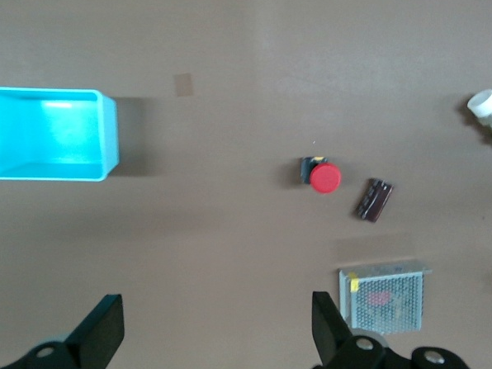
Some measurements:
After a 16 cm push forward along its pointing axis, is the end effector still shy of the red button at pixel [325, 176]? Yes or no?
yes
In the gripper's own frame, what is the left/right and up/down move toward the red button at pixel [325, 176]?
11.5 cm right and 4.6 cm up
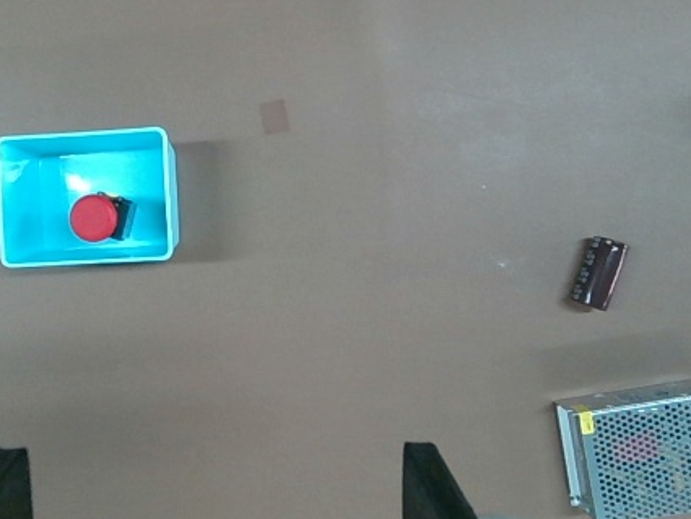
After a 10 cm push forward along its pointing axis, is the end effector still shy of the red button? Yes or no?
yes
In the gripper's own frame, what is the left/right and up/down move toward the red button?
12.1 cm left and 3.9 cm up
